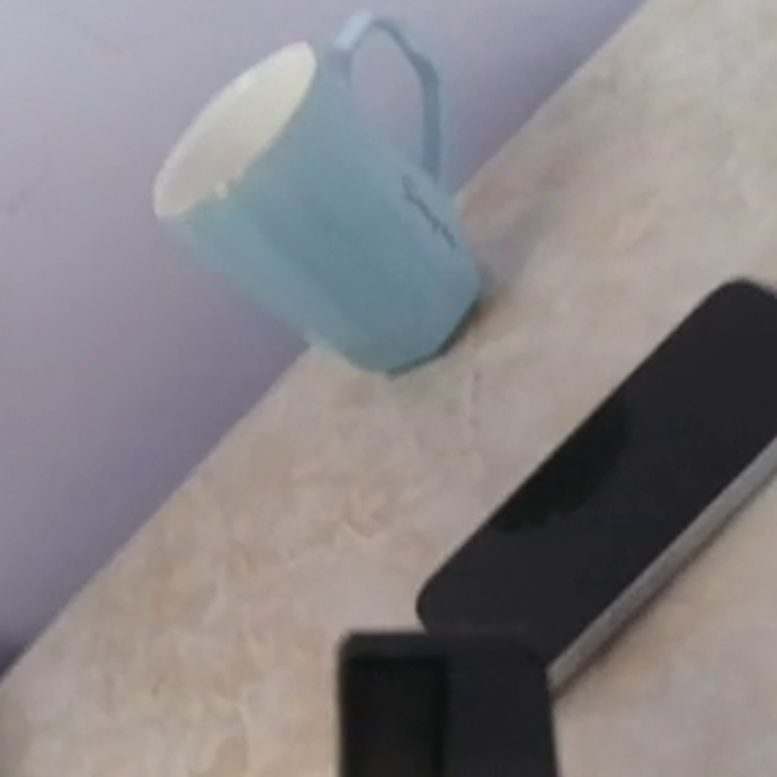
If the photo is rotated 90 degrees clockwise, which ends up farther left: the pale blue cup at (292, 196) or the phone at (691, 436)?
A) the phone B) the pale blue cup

A

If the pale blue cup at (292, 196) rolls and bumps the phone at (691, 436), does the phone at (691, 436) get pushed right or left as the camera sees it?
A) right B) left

A

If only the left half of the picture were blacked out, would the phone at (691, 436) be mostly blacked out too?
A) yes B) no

B

